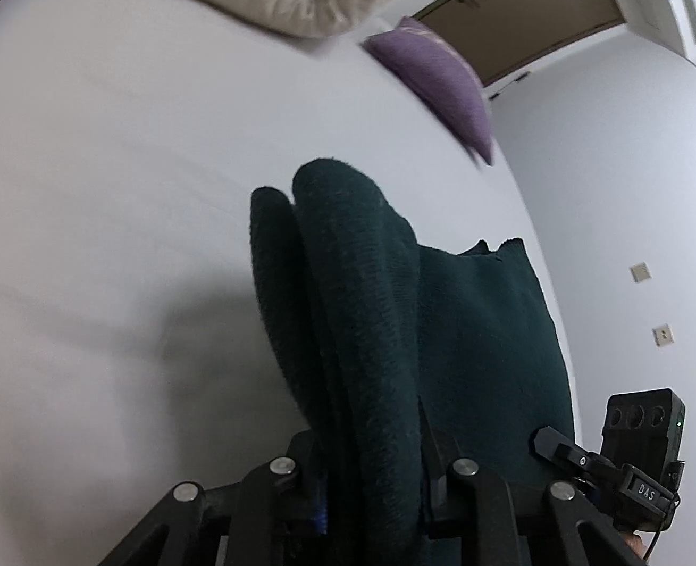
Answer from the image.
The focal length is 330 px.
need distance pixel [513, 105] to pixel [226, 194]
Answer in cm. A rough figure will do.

Just about 239 cm.

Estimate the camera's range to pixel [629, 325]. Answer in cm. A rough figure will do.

Close to 100 cm.

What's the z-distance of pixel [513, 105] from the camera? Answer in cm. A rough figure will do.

I'd estimate 185 cm.

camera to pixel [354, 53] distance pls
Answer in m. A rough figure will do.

Roughly 0.51 m from the viewpoint.

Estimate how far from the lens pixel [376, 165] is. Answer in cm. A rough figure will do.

Looks like 38 cm.

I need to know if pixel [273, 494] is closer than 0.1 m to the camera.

Yes

